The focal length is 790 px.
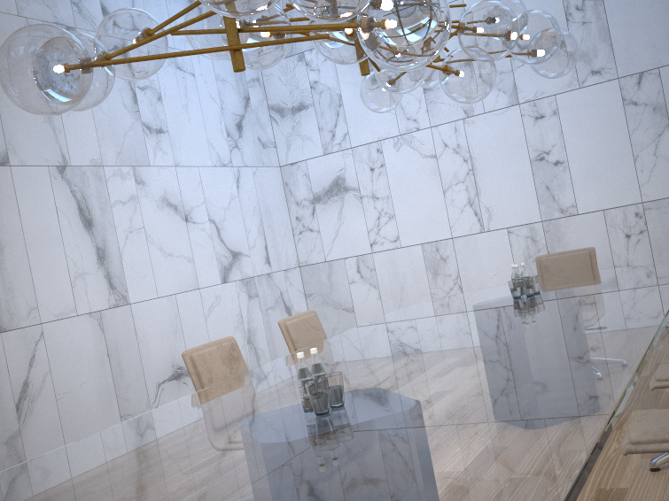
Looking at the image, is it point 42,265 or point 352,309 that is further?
point 352,309

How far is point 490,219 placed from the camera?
8.47 metres

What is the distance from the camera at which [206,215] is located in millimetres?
8165

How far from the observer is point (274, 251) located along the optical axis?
30.2ft

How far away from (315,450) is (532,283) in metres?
3.22

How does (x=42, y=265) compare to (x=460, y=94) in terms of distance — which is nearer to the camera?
(x=460, y=94)

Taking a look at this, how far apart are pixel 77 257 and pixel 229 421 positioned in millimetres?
4079

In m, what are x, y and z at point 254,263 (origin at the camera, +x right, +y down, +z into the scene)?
(-0.89, 0.14, 8.80)

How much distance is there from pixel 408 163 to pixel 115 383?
4.05 m

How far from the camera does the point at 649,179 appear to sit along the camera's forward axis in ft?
25.3

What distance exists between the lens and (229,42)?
267 centimetres

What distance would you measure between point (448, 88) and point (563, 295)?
1669 millimetres

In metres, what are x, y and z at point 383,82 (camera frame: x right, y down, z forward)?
(0.26, -0.88, 4.14)

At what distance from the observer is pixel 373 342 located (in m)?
4.37

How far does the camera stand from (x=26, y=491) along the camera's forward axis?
7.93 ft

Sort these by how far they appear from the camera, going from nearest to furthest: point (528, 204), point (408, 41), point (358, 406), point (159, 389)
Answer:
1. point (408, 41)
2. point (358, 406)
3. point (159, 389)
4. point (528, 204)

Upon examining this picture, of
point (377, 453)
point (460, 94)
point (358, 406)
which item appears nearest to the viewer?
point (377, 453)

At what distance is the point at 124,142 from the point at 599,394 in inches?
232

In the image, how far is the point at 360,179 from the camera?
30.0 feet

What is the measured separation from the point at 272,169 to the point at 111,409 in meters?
3.86

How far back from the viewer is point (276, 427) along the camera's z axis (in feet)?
8.68

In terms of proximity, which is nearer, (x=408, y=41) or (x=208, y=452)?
(x=408, y=41)

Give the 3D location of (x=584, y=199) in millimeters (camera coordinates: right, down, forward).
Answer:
(2543, -518, 7995)
